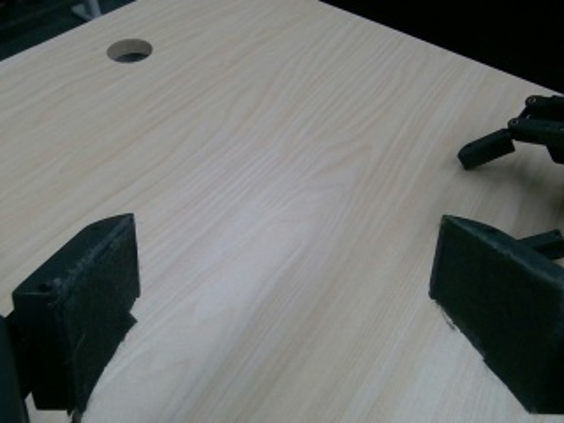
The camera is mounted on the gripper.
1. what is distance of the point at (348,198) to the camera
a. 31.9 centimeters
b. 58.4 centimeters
a. 31.9 centimeters
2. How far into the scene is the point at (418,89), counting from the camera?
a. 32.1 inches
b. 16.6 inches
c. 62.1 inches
b. 16.6 inches
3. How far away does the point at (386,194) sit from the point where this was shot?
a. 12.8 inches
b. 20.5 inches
a. 12.8 inches
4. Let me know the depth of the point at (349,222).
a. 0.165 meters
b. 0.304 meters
b. 0.304 meters
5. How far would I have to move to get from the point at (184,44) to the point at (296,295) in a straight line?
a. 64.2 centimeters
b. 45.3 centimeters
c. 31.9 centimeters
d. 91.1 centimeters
c. 31.9 centimeters
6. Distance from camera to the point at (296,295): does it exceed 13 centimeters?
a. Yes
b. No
a. Yes
